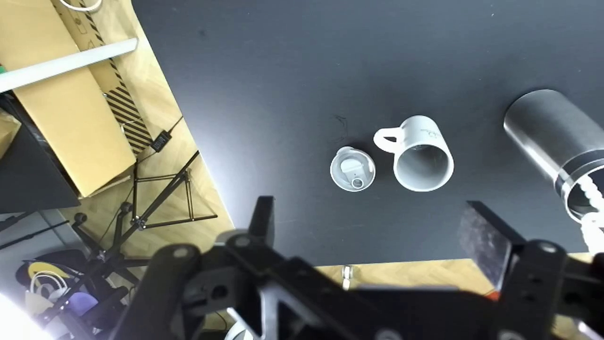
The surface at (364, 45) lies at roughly 57 cm from the camera.
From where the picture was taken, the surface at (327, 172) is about 71 cm away.
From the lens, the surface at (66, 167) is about 123 cm away.
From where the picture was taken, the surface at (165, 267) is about 10 cm away.
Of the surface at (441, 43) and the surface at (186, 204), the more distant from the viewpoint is the surface at (186, 204).
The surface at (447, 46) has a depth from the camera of 55 cm.
